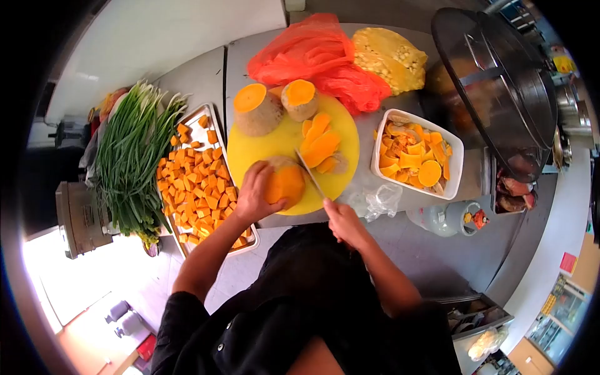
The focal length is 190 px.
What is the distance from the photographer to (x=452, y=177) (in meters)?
0.546

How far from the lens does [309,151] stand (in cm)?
55.1

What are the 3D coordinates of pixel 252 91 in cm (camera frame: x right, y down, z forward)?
(-17.1, -29.7, 44.7)

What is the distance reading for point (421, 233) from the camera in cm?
143.6

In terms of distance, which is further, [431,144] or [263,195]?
[431,144]

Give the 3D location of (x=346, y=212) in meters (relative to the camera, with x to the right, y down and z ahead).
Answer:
(0.071, 0.029, 0.425)

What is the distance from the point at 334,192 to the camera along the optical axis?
23.23 inches

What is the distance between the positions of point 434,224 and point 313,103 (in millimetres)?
990

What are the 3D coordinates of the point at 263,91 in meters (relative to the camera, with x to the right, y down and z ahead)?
(-0.137, -0.287, 0.440)

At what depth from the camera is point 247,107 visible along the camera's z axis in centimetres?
45.1

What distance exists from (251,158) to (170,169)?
0.373 meters

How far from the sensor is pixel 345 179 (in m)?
0.582

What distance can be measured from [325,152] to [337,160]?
4.3cm

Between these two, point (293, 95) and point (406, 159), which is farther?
point (406, 159)

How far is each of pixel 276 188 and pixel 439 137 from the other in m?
0.545

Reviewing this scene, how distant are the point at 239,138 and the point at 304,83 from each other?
0.869 ft

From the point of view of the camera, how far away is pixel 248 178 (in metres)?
0.431

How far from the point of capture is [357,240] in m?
0.397

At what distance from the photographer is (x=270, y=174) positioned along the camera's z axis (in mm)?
444

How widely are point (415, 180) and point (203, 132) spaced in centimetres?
77.4
